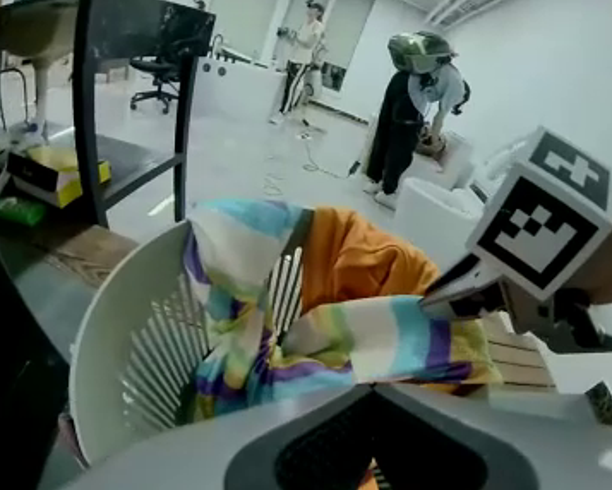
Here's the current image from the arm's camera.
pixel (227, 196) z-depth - 59.7 in
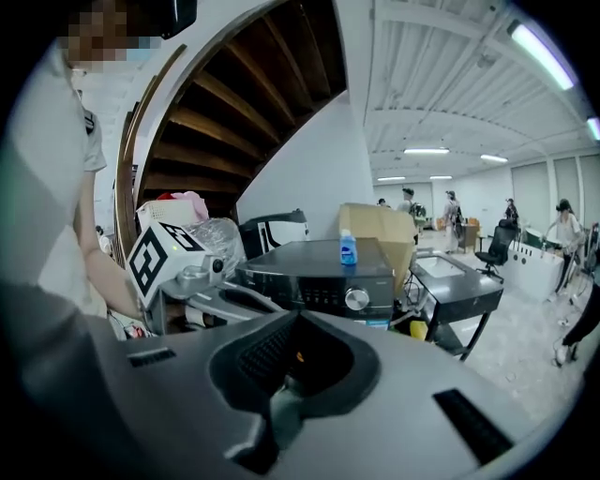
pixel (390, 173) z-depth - 155.2 in
